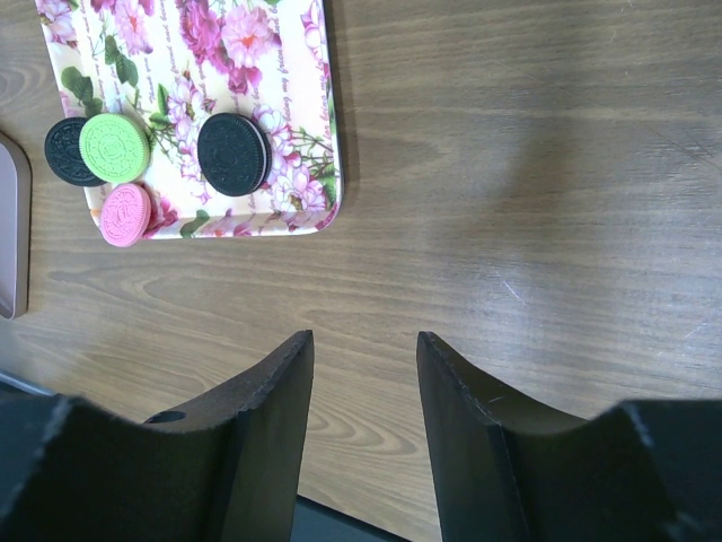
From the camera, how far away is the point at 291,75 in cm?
22.9

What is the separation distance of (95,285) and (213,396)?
34.8cm

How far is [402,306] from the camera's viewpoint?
0.240 m

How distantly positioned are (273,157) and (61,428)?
229 millimetres

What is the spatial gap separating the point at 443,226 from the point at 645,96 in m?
0.096

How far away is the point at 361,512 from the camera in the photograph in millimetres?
299

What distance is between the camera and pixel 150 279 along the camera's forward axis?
0.335 m

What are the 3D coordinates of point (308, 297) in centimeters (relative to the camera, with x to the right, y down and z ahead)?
(-3.5, 1.4, 26.8)

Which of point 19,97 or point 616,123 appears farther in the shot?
point 19,97

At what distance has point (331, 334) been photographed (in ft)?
0.880

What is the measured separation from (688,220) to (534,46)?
93 millimetres

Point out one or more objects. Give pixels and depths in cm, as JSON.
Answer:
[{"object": "floral tray", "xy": [326, 124], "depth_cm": 22.8}]

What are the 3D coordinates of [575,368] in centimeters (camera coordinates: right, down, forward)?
(9.9, 4.5, 20.7)

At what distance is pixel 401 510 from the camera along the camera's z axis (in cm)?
28.2

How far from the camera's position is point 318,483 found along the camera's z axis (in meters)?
0.310

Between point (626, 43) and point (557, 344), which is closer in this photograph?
point (626, 43)

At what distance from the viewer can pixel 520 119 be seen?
0.619 feet

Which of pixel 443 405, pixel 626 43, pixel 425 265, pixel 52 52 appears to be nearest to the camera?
pixel 443 405
